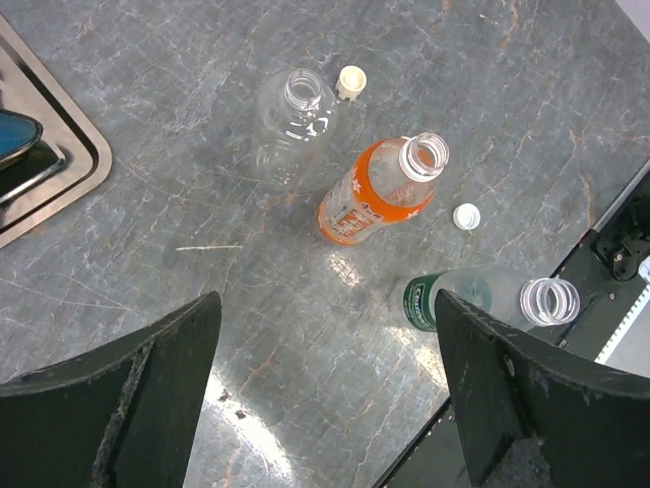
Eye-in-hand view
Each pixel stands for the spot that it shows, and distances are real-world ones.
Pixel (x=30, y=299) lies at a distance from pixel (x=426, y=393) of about 42.5 centimetres.
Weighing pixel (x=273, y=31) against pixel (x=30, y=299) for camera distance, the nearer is pixel (x=30, y=299).
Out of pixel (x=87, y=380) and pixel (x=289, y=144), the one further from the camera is pixel (x=289, y=144).
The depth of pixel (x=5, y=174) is 38.5 centimetres.
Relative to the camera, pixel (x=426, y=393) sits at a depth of 46.0 centimetres.
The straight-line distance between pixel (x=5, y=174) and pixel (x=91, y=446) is 43.2 centimetres.
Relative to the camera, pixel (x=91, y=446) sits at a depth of 6.9 centimetres.
